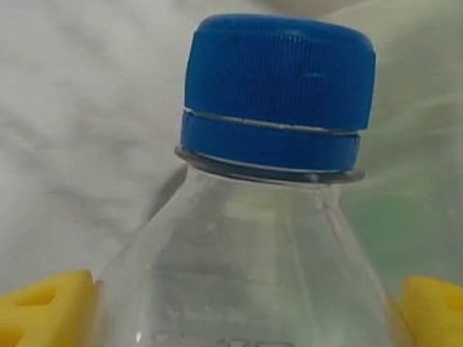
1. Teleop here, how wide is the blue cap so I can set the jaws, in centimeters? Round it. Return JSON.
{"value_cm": 3}
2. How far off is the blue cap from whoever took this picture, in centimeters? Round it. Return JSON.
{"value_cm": 8}
